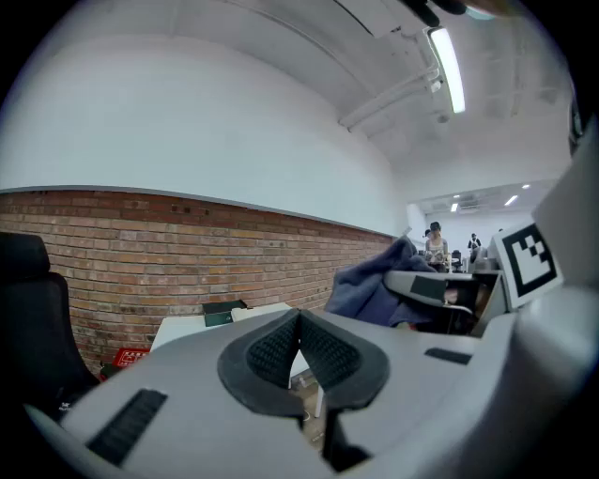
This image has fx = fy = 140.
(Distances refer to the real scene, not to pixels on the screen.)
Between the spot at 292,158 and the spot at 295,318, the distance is 116cm.
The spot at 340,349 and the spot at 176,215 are 98cm apart.
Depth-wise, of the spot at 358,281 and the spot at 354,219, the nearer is the spot at 358,281.
